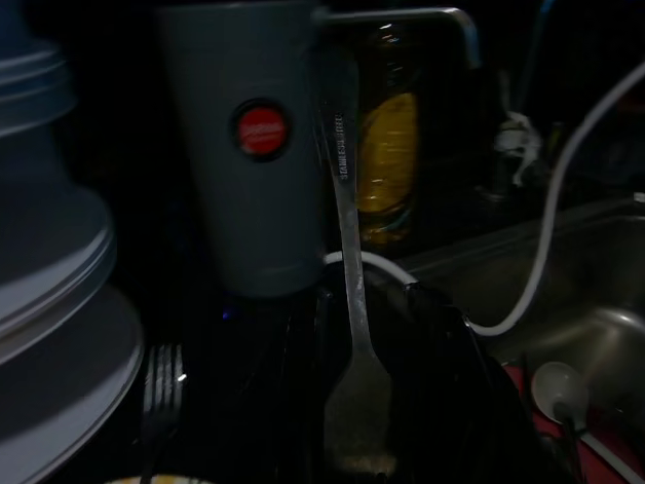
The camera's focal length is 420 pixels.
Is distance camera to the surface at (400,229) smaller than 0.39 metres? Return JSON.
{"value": false}

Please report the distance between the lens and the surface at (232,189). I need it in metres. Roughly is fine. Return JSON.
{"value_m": 0.33}

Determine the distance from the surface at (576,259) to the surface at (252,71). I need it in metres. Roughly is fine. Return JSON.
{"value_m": 0.54}

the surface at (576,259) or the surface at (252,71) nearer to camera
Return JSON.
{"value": "surface at (252,71)"}

